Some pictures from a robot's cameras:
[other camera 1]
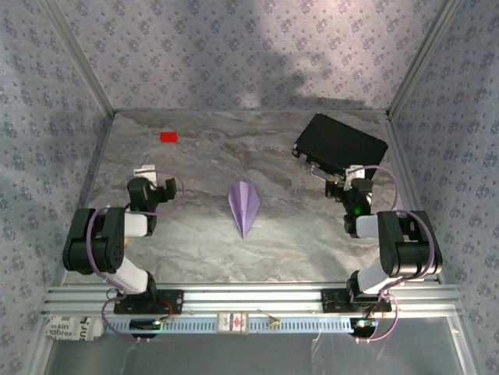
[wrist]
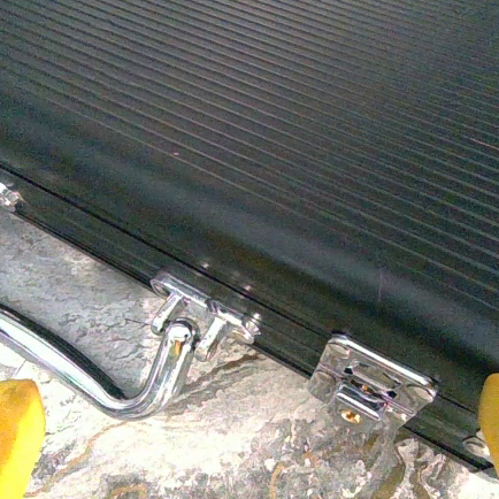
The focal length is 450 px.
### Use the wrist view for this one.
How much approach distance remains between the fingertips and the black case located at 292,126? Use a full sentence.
Measured along the approach axis, the fingertips are short of the black case located at 292,126 by 5.8 cm.

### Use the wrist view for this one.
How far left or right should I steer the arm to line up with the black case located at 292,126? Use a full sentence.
The left/right displacement of the black case located at 292,126 relative to the tool tip is 0.9 cm to the right.

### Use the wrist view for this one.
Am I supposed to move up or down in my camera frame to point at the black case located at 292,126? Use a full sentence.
In my own camera frame, to point at the black case located at 292,126 I have to go up.

